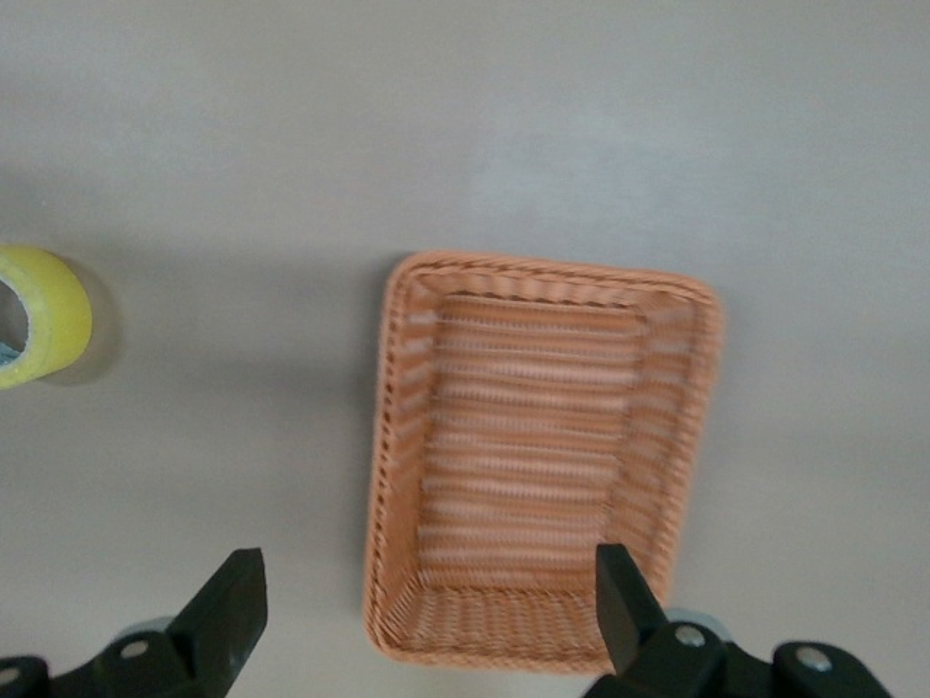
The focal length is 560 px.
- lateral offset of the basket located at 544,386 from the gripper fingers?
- right 7.7 centimetres
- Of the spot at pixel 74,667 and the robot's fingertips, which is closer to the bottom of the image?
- the spot at pixel 74,667
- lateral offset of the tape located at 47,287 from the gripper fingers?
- left 30.6 centimetres
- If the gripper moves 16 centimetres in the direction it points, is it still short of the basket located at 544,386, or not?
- yes
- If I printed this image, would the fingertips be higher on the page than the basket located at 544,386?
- no
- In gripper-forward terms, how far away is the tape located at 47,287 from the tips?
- 27.2 centimetres
